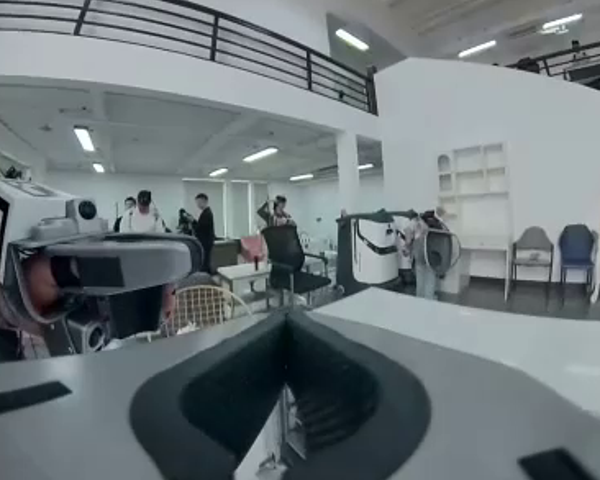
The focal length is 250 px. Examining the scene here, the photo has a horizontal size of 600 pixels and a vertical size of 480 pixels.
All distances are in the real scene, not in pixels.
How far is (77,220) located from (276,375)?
0.20 meters

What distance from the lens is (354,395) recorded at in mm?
77

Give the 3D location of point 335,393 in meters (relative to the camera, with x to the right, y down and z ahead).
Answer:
(0.013, 0.057, 0.086)

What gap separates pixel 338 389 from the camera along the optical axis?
8.5 cm

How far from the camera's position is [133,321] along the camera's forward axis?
19.1 centimetres

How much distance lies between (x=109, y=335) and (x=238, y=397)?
16.7 cm

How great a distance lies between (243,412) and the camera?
0.09 m

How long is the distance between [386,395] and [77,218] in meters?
0.24

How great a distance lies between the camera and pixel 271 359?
0.339ft

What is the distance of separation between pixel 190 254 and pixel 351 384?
12.1cm

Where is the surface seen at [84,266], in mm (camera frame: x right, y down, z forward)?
(-129, 22, 121)

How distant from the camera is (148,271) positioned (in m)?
0.13

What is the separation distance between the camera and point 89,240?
6.48 inches

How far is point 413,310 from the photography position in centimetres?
35.8

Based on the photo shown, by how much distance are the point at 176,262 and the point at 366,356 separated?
117 millimetres

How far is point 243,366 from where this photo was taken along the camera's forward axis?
0.09 m

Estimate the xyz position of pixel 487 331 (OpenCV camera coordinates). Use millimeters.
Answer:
(229, 122, 263)
